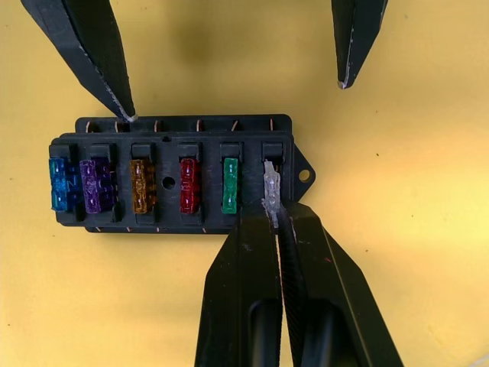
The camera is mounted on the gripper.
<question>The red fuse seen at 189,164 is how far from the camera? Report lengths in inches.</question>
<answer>Depth: 4.5 in.</answer>
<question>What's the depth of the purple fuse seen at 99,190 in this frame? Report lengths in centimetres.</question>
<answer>Maybe 11.4 cm.</answer>
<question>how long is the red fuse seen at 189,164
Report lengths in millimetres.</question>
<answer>Best guess, 21 mm.</answer>
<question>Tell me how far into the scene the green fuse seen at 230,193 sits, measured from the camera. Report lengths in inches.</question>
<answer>About 4.5 in from the camera.</answer>
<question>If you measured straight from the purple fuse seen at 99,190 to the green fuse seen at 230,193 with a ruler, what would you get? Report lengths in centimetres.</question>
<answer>Looks like 5.1 cm.</answer>
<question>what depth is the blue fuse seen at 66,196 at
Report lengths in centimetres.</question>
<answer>11.6 cm from the camera.</answer>
